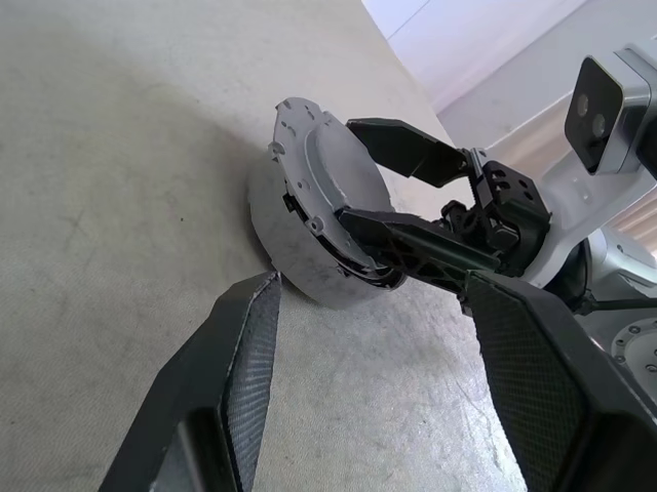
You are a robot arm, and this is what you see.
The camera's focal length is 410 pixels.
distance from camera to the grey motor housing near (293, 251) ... 16.6 cm.
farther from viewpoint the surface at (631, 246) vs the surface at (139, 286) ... The surface at (631, 246).
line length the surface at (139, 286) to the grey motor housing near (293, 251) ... 6.0 cm.
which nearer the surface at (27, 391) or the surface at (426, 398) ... The surface at (27, 391).
